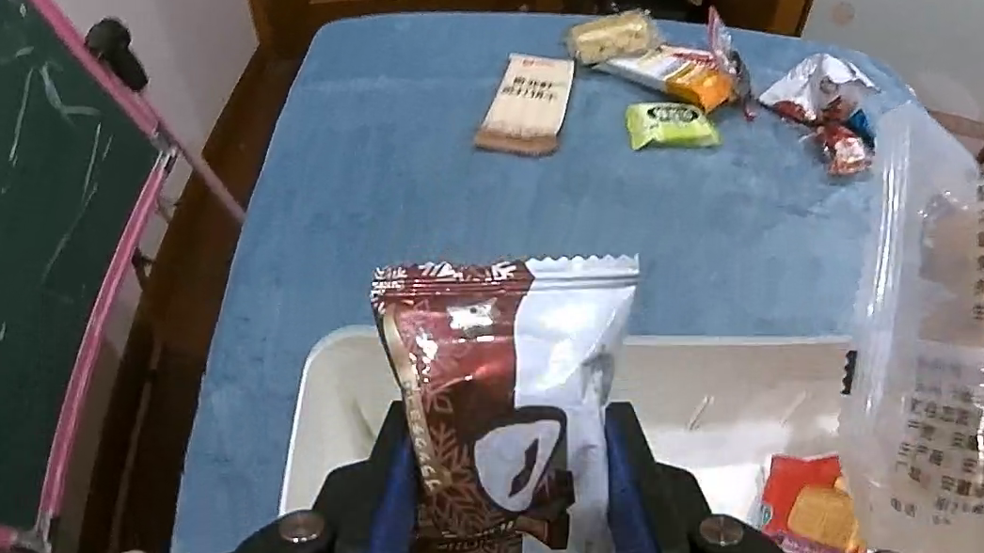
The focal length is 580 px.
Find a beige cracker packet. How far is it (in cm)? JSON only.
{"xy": [524, 118], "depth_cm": 43.7}
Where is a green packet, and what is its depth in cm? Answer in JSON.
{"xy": [649, 122], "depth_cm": 44.0}
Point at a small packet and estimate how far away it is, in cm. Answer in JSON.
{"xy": [628, 34], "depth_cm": 46.9}
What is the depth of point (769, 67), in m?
0.525
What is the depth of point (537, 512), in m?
0.105
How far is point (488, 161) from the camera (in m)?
0.424
